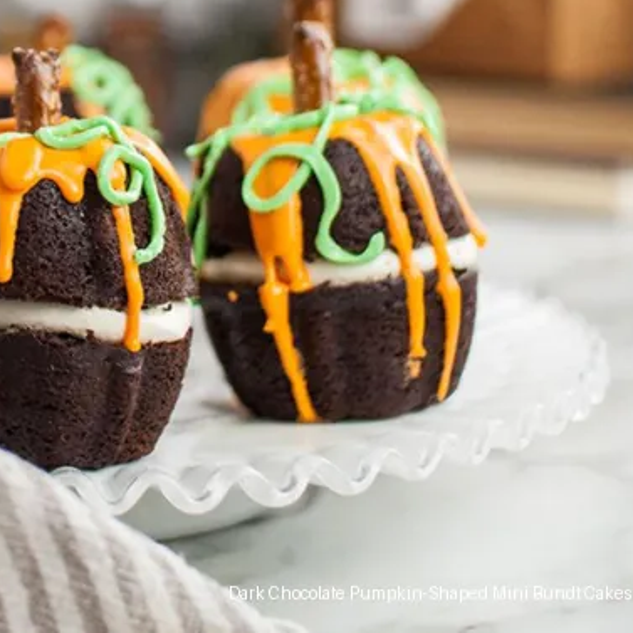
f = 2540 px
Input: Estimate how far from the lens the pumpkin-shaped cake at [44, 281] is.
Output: 639 mm.
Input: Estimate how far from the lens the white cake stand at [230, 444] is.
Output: 674 mm.
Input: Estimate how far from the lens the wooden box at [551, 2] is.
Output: 1068 mm.
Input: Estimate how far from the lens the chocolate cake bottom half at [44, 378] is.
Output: 647 mm.
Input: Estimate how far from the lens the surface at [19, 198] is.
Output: 639 mm.
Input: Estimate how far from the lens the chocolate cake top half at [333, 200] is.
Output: 684 mm.
